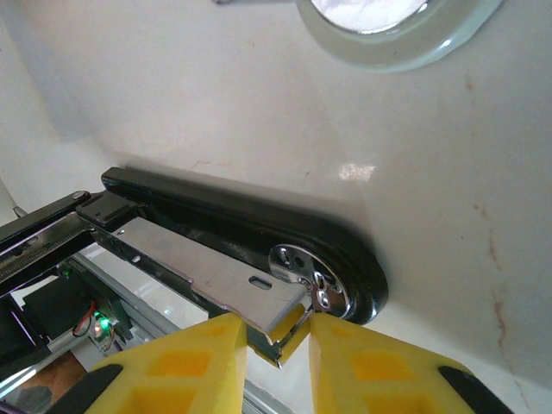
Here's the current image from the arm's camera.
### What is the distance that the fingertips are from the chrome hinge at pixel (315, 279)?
0.7 in.

